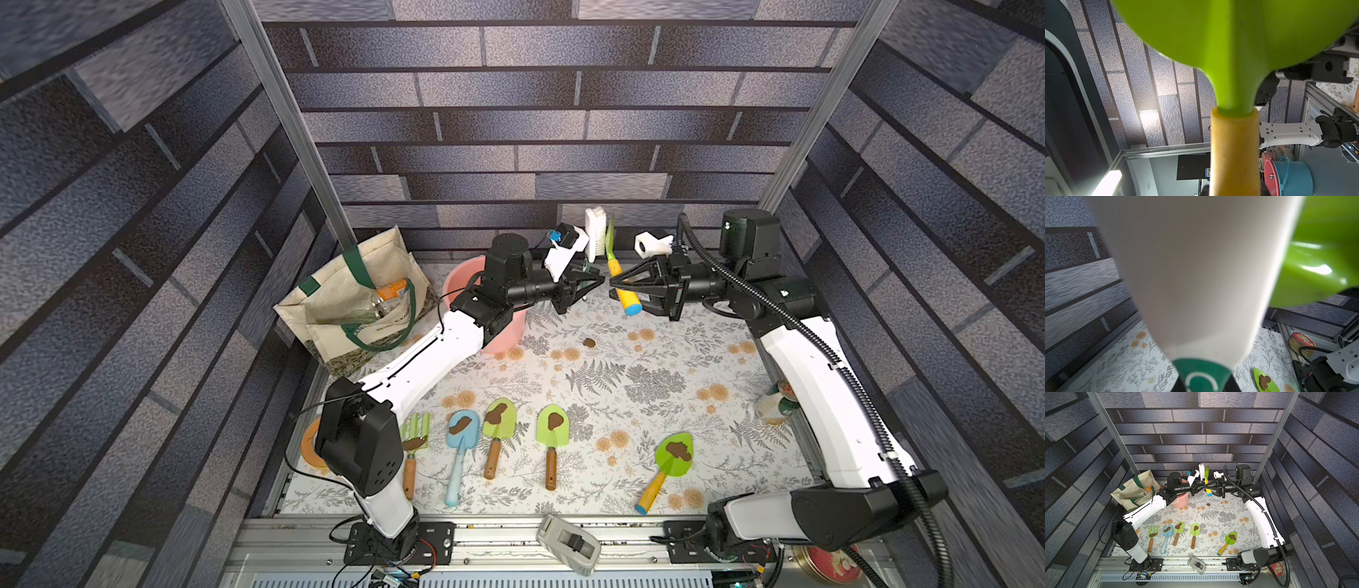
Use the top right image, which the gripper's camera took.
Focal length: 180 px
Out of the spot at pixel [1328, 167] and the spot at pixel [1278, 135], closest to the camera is the spot at pixel [1278, 135].
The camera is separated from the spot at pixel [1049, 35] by 1.879 m.
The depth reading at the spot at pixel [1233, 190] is 0.067 m.
